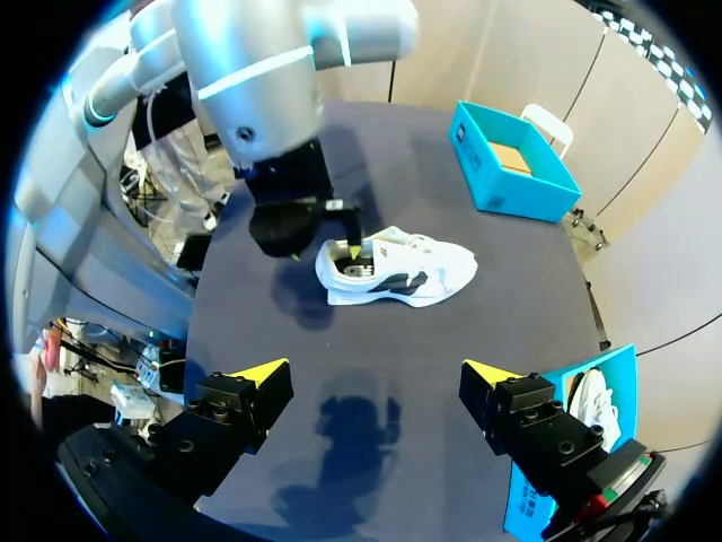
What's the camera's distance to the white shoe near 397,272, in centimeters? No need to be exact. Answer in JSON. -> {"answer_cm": 35}
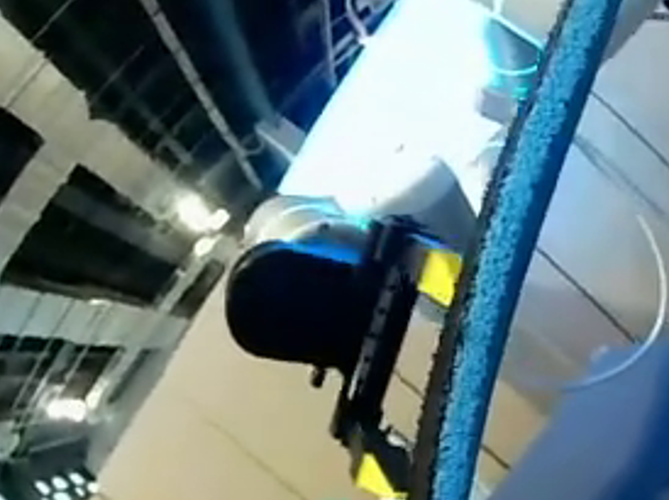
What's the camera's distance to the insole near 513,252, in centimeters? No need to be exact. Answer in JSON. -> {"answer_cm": 7}
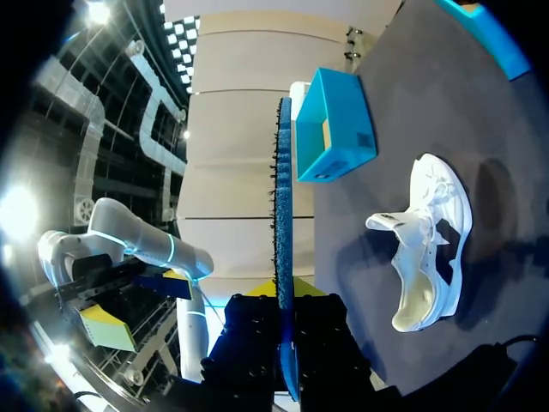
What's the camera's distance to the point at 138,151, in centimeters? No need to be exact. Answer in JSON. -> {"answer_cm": 346}
